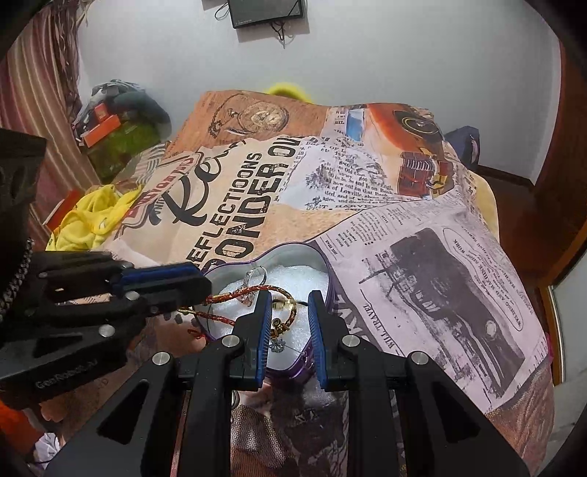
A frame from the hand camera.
I'm trying to figure out if the spot at [426, 350] or the spot at [456, 102] is closer to the camera. Which? Answer in a sentence.
The spot at [426, 350] is the nearer one.
I'm trying to figure out if the spot at [295, 100] or the spot at [352, 142] is closer to the camera. Which? Answer in a sentence.
The spot at [352, 142] is the nearer one.
I'm trying to figure out if the spot at [174, 107] or the spot at [363, 396] is closer to the camera. Which? Answer in a sentence.
The spot at [363, 396] is the nearer one.
Judging from the image, how far is the spot at [295, 100] from the spot at [426, 350]? In millimetres, please. No need to be exact. Answer in a sentence.
The distance is about 828 mm.
